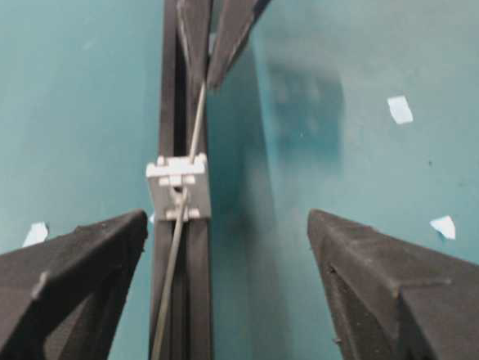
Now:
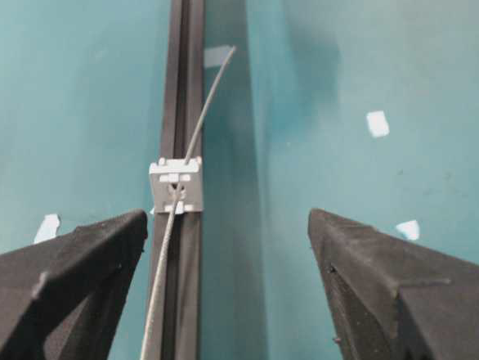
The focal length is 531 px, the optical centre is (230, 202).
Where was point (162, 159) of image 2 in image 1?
[161, 159]
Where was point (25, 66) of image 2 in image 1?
[8, 61]
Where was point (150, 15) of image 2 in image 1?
[143, 2]
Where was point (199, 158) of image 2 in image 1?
[203, 155]
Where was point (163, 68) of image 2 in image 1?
[159, 58]
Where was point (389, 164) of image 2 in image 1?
[416, 155]
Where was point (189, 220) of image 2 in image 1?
[195, 226]
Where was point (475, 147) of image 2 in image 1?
out of view
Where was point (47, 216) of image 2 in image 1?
[33, 224]
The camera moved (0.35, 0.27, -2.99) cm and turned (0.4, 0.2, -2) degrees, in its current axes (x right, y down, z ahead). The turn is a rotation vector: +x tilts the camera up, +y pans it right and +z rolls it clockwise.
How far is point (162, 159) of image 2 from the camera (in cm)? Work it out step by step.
Match in image 1: (161, 159)
Lens distortion: small
Corrected for the turn = (161, 159) rotated by (-0.4, -0.2, 2) degrees = (161, 160)
Disparity in x = 161 - 162 = -1 px, too small to triangulate
Depth ~ 23.0 cm
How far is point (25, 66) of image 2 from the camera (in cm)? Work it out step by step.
Match in image 1: (8, 61)
Lens distortion: small
Corrected for the turn = (8, 61) rotated by (-0.4, -0.2, 2) degrees = (11, 57)
Disparity in x = 11 - 25 = -14 px
Pixels from centre = 11 - 230 = -219 px
Depth = (focal length * move right - pixels from centre * move ahead) / disparity = (531 * 0.35 - (-219) * (-2.99)) / (-14) = (185.85 - 654.81) / (-14) = -468.96 / (-14) = 33.5 cm
